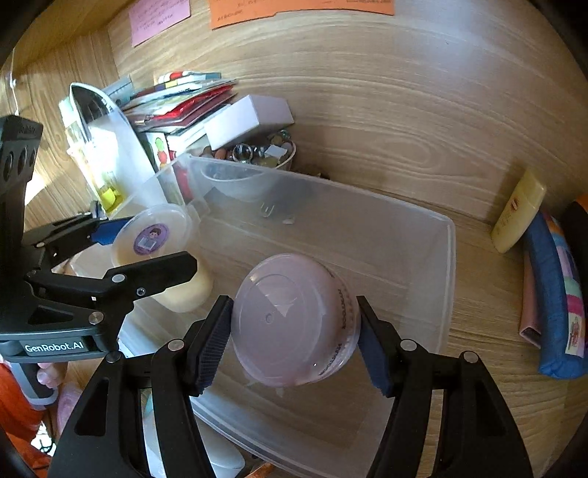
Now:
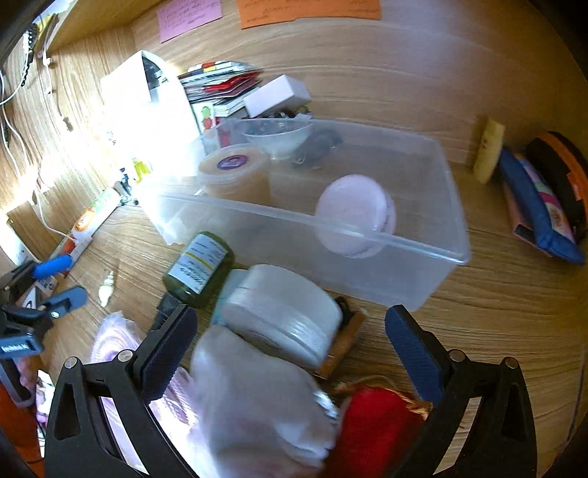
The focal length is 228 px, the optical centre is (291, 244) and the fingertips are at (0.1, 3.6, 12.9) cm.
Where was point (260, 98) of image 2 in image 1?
[222, 126]
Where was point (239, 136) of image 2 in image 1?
[197, 174]
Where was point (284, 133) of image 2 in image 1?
[244, 180]
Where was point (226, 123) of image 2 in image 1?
[181, 159]
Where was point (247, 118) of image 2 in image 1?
[208, 152]
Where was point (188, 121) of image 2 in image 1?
[138, 158]
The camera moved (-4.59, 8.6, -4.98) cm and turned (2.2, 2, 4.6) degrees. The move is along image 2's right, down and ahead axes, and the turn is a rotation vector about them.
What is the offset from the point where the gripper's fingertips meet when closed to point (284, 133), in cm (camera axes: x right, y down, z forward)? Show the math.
Same point in image 1: (244, 180)
Lens distortion: too large to triangulate
Depth ~ 25.2 cm
Right of the camera ~ -0.9 cm
Down from the camera ~ -13.4 cm
From the fingertips = (right, down, depth) - fingertips = (-0.9, -13.4, 25.2) - (0.1, 3.6, 12.9) = (-1.0, -17.0, 12.3) cm
Is that point where the fingertips would close? no
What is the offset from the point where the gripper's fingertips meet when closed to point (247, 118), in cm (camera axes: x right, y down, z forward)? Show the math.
Same point in image 1: (208, 152)
Lens distortion: large, but it mostly cancels out here
With the camera's turn undone = (208, 152) rotated by (-2.2, -2, -4.6) degrees = (193, 168)
Disparity in x = 193 - 247 = -54 px
Pixels from centre = 193 - 291 = -98 px
Depth = (focal length * move right - pixels from centre * move ahead) / disparity = (228 * (-4.59) - (-98) * (-4.98)) / (-54) = (-1046.52 - 488.04) / (-54) = -1534.56 / (-54) = 28.4 cm
Right of the camera ~ -6.3 cm
Down from the camera ~ -17.9 cm
From the fingertips = (right, down, depth) - fingertips = (-6.3, -17.9, 28.4) - (0.1, 3.6, 12.9) = (-6.4, -21.5, 15.5) cm
Is that point where the fingertips would close? no
